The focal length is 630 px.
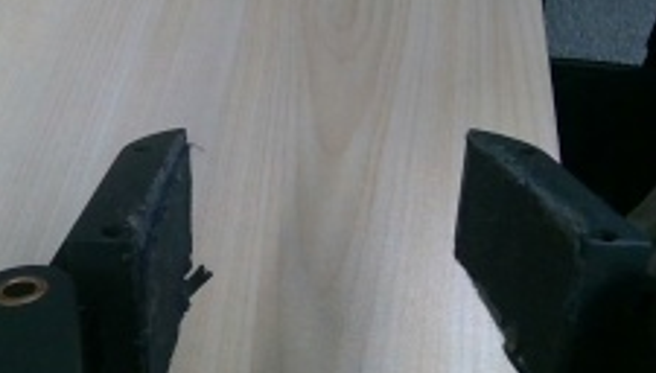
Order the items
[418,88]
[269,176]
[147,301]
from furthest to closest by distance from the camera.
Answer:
[418,88] > [269,176] > [147,301]

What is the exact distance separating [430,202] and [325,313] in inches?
1.82

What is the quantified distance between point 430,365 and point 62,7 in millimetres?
168

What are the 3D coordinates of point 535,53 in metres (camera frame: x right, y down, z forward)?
(0.071, -0.046, 0.222)

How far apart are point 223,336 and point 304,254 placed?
31 mm

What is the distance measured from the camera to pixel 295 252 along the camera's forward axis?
0.178 m

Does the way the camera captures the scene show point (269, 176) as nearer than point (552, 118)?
Yes

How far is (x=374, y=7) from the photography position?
0.737 ft

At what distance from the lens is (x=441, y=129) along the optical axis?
202mm

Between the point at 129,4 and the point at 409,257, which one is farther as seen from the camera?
the point at 129,4

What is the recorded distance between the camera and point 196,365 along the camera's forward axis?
16.0cm

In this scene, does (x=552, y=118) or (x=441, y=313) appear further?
(x=552, y=118)

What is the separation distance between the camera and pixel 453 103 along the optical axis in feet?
0.681

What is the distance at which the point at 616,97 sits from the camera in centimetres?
36.2

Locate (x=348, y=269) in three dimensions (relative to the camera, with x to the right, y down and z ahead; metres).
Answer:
(0.005, 0.023, 0.177)

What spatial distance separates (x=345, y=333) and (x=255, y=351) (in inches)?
0.94

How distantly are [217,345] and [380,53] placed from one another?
0.111 metres

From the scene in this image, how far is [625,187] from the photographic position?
346 millimetres

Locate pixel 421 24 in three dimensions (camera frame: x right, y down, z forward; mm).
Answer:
(33, -57, 223)

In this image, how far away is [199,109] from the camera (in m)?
0.197

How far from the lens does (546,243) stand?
8.2 centimetres

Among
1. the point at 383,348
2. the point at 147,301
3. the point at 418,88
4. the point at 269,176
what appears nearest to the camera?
the point at 147,301

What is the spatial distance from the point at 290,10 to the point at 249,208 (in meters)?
0.080
